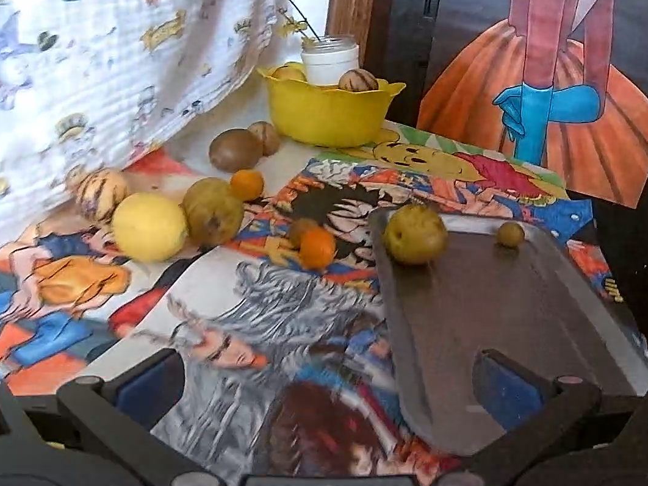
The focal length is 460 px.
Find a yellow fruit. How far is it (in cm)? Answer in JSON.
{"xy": [149, 227], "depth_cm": 31.3}
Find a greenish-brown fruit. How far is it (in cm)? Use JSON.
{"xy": [415, 236], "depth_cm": 35.9}
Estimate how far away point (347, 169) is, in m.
0.567
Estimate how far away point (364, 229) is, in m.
0.441
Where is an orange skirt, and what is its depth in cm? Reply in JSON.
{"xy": [604, 147], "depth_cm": 88.9}
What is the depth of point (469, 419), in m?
0.240
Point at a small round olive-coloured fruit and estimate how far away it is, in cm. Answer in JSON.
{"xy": [511, 233], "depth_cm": 43.2}
